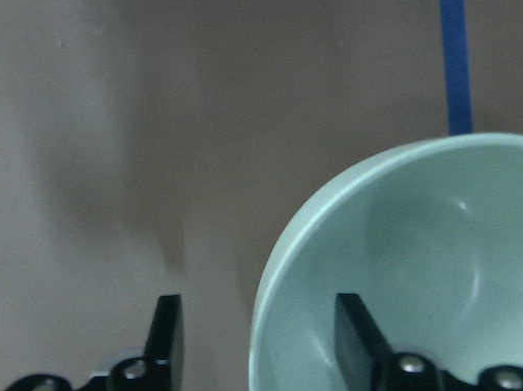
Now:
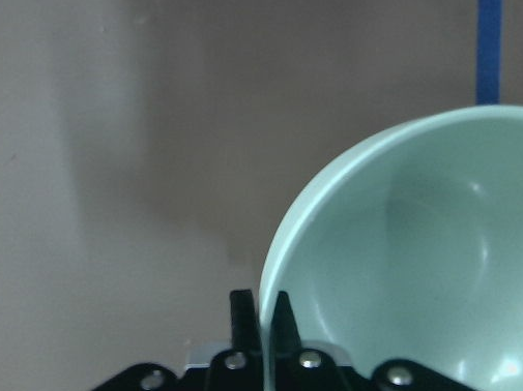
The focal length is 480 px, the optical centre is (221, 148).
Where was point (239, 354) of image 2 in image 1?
on the gripper
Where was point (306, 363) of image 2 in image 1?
on the gripper
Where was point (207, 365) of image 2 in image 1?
on the gripper
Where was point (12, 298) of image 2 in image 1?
out of view
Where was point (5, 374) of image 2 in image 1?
out of view
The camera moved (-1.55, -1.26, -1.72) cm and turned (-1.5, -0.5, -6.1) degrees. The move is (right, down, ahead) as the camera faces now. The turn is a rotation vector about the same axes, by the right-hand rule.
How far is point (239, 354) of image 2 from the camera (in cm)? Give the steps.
In image 1: it moves with the camera, so can't triangulate
Depth by eye: about 11.4 cm
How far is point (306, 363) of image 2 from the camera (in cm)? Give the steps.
In image 1: it moves with the camera, so can't triangulate
Depth by eye: about 11.1 cm
